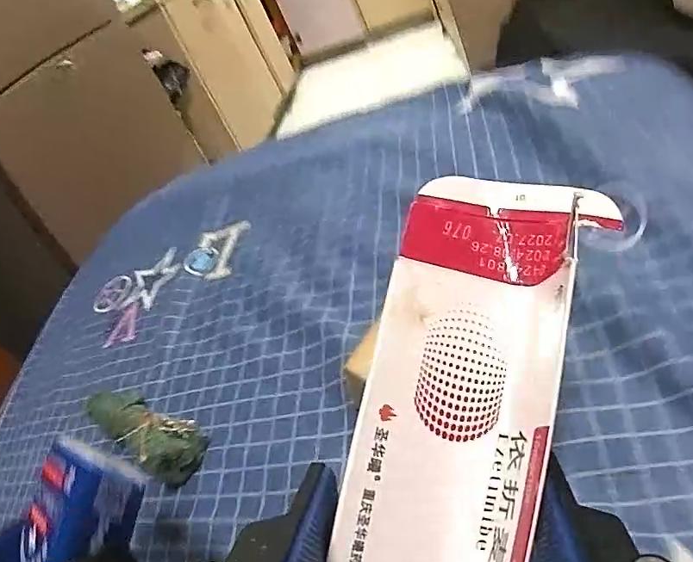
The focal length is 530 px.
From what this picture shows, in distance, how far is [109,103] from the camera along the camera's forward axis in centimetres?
106.6

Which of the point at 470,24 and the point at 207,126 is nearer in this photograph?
the point at 470,24

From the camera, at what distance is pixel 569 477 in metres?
0.158

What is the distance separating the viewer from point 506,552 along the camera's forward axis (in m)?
0.094

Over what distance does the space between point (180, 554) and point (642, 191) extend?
283 mm

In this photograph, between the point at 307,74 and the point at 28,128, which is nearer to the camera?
the point at 28,128

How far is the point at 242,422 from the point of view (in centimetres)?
24.5

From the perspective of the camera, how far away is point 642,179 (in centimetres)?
24.5

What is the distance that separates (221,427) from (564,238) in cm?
18.9

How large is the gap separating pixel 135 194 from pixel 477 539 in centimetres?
115.9

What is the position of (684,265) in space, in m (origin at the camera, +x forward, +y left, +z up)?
(0.197, -0.146, 0.011)

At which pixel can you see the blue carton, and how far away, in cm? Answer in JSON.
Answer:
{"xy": [71, 511], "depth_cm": 13.6}

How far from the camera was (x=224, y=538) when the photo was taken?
7.86 inches

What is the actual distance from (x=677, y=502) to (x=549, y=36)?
120.4cm

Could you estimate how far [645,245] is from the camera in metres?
0.216

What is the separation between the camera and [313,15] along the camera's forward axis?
2.878 meters

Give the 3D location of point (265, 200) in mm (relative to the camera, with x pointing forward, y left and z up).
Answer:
(416, 65, 65)

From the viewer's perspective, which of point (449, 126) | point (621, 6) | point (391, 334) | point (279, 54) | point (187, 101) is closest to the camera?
point (391, 334)
